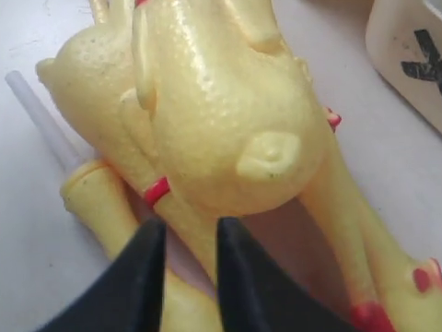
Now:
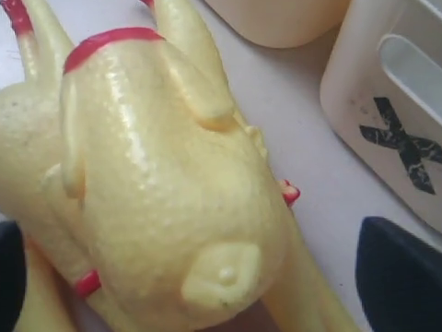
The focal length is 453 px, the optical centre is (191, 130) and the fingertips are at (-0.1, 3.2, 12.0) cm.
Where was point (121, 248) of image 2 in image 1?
[187, 137]
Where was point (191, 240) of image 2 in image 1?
[243, 127]
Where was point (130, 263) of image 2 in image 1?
[195, 148]
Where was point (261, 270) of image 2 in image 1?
[301, 155]
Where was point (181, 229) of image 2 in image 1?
[236, 119]
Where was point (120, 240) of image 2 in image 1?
[186, 131]
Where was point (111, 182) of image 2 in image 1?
[178, 87]
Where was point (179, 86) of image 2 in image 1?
[233, 13]
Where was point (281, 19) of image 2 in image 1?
out of view
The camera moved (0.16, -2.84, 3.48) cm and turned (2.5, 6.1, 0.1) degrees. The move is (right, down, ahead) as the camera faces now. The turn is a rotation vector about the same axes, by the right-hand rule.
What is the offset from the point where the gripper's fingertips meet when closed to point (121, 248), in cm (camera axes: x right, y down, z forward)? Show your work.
Same point in image 1: (187, 137)
Lens distortion: small
With the camera's turn undone = (187, 137) rotated by (-2.5, -6.1, -0.1) degrees = (139, 157)
Shift in y = 157 - 248 = -91 px
Pixels from centre = 157 - 130 = 27 px
Depth = (focal length × move down - pixels from centre × move ahead) / shift = (453 × (-2.84) - 27 × 3.48) / (-91) = (-1286.52 - 93.96) / (-91) = -1380.48 / (-91) = 15.2 cm
Right of the camera = (x - centre x) × depth / focal length = (121 - 191) × 15.2 / 453 = -2.3 cm
Down from the camera = (y - centre y) × depth / focal length = (248 - 130) × 15.2 / 453 = 4.0 cm
Offset = (right, down, depth) - fingertips = (-2.3, 4.0, 15.2) - (-0.1, 3.2, 12.0) = (-2.2, 0.8, 3.2) cm
Between the fingers? no
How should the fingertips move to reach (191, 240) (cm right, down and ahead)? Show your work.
Same point in image 1: (243, 127)
Lens distortion: small
With the camera's turn undone = (243, 127) rotated by (-2.5, -6.1, -0.1) degrees = (195, 147)
Shift in y = 147 - 240 = -93 px
Pixels from centre = 147 - 130 = 17 px
Depth = (focal length × move down - pixels from centre × move ahead) / shift = (453 × (-2.84) - 17 × 3.48) / (-93) = (-1286.52 - 59.16) / (-93) = -1345.68 / (-93) = 14.5 cm
Right of the camera = (x - centre x) × depth / focal length = (191 - 191) × 14.5 / 453 = 0.0 cm
Down from the camera = (y - centre y) × depth / focal length = (240 - 130) × 14.5 / 453 = 3.5 cm
Offset = (right, down, depth) - fingertips = (0.0, 3.5, 14.5) - (-0.1, 3.2, 12.0) = (0.1, 0.3, 2.5) cm
Between the fingers? no
